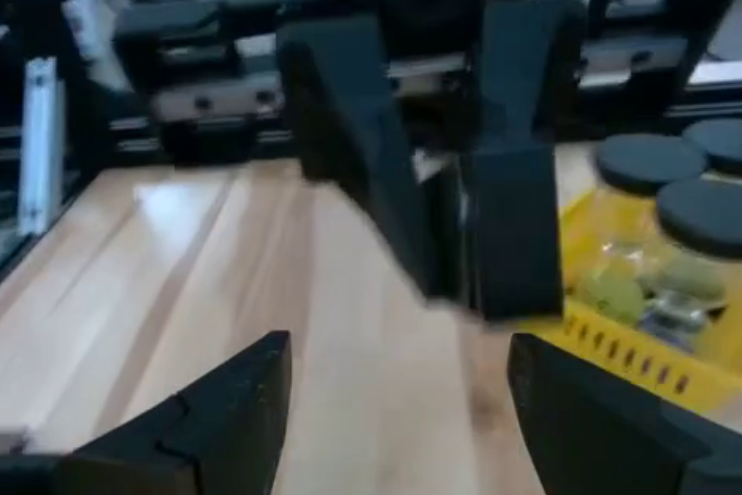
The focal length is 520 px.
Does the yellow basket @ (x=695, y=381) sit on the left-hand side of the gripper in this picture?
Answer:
No
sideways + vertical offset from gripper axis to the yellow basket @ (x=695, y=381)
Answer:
Right 12.5 cm and down 5.7 cm
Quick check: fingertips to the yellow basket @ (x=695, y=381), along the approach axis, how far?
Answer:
Around 7.8 cm
